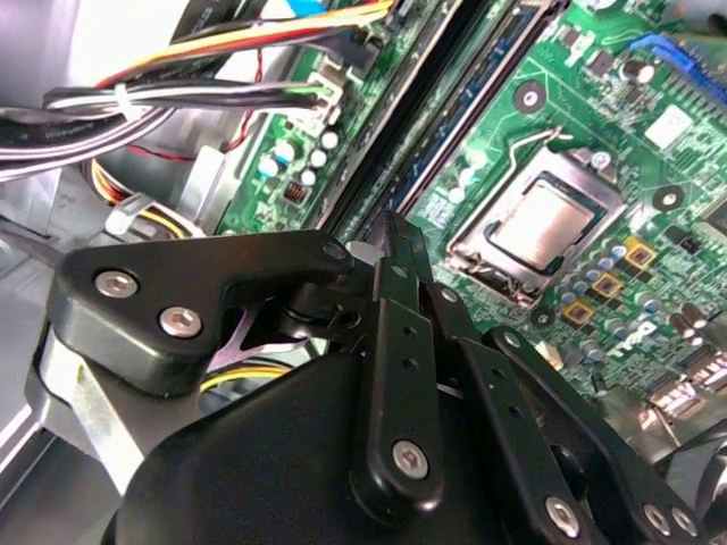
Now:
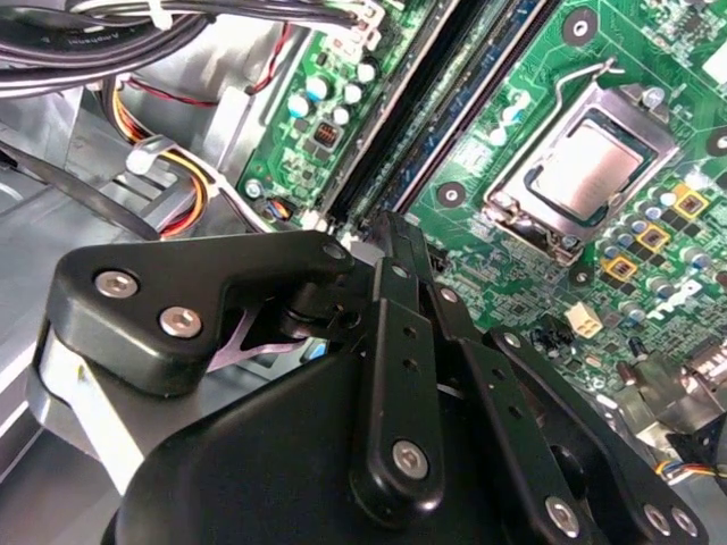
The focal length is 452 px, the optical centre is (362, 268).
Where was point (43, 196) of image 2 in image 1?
[25, 266]
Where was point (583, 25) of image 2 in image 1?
[532, 95]
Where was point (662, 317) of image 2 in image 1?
[622, 354]
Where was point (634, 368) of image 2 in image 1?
[597, 401]
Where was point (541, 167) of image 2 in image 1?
[499, 222]
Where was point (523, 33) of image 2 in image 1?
[477, 102]
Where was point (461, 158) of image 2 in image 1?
[425, 212]
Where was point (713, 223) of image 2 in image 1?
[664, 270]
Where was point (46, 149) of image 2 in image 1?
[28, 216]
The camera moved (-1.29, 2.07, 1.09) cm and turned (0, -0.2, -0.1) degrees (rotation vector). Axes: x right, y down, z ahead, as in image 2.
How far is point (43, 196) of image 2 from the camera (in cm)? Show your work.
Same point in image 1: (25, 266)
Lens distortion: small
Without the rotation = (25, 266) rotated by (0, 0.2, 0.1) degrees = (27, 265)
Parallax in y = 265 - 196 = 69 px
Pixels from centre = 265 - 268 = -3 px
Depth = (focal length * move down - pixels from centre * move ahead) / parallax = (452 * 2.07 - (-3) * 1.09) / 69 = (935.64 - (-3.27)) / 69 = 938.91 / 69 = 13.6 cm
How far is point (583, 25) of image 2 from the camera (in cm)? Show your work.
Same point in image 1: (532, 95)
Lens distortion: small
Without the rotation = (532, 95) rotated by (0, 0.2, 0.1) degrees = (534, 95)
Parallax in y = 95 - 25 = 70 px
Pixels from centre = 95 - 268 = -173 px
Depth = (focal length * move down - pixels from centre * move ahead) / parallax = (452 * 2.07 - (-173) * 1.09) / 70 = (935.64 - (-188.57)) / 70 = 1124.21 / 70 = 16.1 cm
